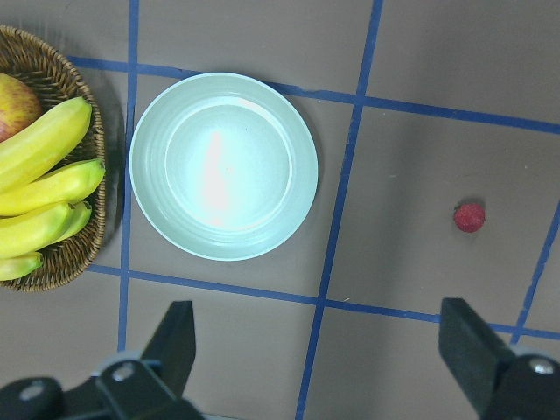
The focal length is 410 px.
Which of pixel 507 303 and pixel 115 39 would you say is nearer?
pixel 115 39

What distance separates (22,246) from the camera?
0.401m

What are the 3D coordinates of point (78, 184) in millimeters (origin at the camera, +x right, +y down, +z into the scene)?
(-202, -24, 396)

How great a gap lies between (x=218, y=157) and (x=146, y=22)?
0.152 meters

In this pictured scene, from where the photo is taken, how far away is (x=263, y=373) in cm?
52.3

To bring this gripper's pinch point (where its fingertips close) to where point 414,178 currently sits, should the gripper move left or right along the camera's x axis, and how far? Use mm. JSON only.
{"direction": "right", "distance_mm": 127}

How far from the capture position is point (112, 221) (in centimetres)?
47.4

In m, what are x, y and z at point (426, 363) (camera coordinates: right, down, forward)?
(0.174, 0.193, 0.509)

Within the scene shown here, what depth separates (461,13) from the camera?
39.7 centimetres

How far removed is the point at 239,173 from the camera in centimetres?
44.5

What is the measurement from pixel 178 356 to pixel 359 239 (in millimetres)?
361

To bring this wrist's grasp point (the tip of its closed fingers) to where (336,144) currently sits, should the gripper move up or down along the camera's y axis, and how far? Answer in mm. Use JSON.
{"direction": "up", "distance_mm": 107}

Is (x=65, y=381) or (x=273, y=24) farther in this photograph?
(x=65, y=381)

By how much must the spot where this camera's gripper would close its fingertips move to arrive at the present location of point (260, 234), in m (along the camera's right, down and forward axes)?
(-0.041, -0.010, 0.295)

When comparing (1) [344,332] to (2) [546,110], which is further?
(1) [344,332]

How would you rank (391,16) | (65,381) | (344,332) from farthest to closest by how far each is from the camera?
1. (65,381)
2. (344,332)
3. (391,16)

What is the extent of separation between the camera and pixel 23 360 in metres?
0.535

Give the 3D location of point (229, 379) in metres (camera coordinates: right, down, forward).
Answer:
(-0.074, 0.220, 0.528)

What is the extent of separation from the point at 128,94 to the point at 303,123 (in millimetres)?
190

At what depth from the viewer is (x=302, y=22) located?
0.406m

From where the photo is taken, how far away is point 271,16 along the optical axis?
0.406 meters

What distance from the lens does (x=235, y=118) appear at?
1.406 ft

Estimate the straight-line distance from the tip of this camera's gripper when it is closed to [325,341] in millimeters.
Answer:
371

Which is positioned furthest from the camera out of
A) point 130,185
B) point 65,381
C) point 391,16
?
point 65,381

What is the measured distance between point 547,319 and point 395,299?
0.596 ft

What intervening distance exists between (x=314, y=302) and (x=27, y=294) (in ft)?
1.167

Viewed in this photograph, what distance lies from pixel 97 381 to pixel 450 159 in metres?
0.416
